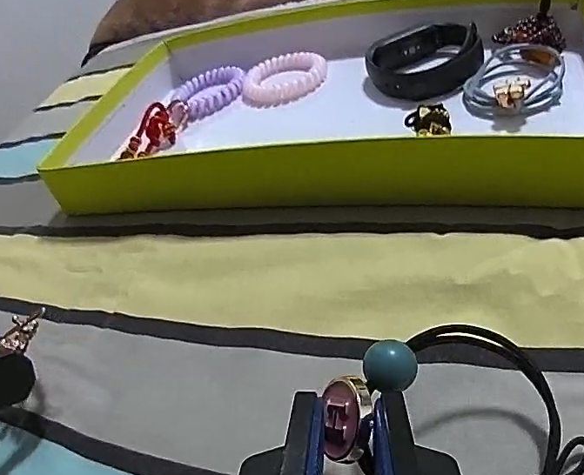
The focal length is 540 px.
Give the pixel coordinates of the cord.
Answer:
(555, 413)

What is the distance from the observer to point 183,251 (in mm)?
223

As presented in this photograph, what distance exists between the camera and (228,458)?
0.15 meters

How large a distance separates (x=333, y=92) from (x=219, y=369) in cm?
17.1

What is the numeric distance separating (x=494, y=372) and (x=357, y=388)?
45mm

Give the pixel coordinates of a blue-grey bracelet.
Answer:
(513, 88)

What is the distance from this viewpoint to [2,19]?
50.15 inches

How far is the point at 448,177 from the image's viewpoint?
186 mm

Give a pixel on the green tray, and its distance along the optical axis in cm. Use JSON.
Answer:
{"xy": [347, 188], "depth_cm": 20.5}

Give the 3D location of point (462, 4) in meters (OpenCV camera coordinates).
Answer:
(0.094, -0.135, 0.275)

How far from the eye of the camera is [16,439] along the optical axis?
6.97 inches

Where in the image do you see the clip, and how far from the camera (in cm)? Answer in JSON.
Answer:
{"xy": [21, 331], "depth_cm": 18.5}

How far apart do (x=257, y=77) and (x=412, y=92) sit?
0.11 m

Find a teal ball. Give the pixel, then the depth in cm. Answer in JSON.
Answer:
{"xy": [391, 364], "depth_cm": 12.0}

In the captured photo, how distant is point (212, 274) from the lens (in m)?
0.21

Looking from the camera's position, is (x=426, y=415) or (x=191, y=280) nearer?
(x=426, y=415)

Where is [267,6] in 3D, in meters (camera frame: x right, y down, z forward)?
(-0.036, -0.298, 0.648)

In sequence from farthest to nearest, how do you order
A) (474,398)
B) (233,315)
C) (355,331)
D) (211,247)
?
(211,247) → (233,315) → (355,331) → (474,398)

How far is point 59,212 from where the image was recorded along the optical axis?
0.956ft

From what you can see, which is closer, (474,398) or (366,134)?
(474,398)

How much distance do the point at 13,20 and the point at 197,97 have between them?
1.32 meters

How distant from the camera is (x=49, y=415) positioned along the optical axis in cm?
18.1
